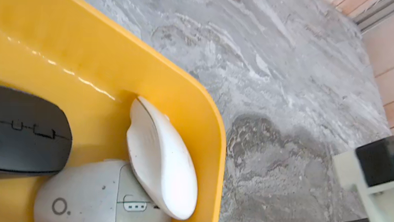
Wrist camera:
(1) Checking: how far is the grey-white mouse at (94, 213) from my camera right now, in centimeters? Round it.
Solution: About 23 centimeters
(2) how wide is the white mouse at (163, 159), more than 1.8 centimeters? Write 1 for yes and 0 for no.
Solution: 1
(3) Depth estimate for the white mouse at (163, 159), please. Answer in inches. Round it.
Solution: About 10 inches
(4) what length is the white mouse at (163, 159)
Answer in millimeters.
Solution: About 98 millimeters
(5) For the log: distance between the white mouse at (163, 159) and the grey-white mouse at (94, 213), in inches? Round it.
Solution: About 2 inches
